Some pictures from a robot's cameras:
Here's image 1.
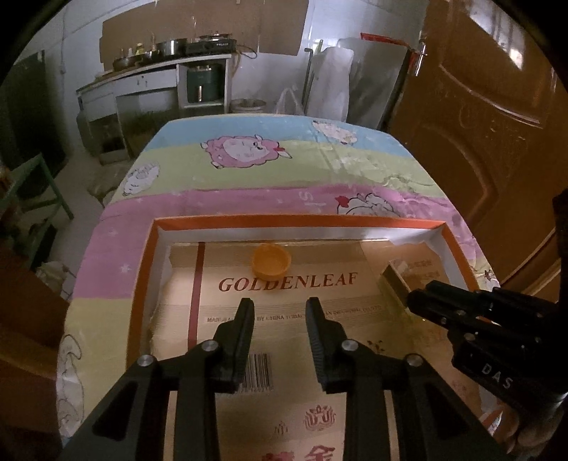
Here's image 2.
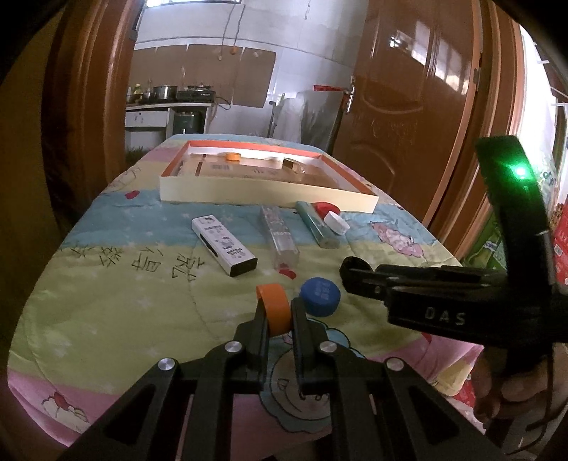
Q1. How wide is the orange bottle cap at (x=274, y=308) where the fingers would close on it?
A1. 1.3 centimetres.

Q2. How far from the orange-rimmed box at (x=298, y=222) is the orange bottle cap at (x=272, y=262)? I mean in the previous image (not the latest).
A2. 4.0 centimetres.

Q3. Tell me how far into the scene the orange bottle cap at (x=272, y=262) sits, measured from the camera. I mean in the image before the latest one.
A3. 17.0 centimetres.

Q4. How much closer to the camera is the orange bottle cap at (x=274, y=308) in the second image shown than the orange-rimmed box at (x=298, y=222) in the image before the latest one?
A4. 7.5 centimetres.

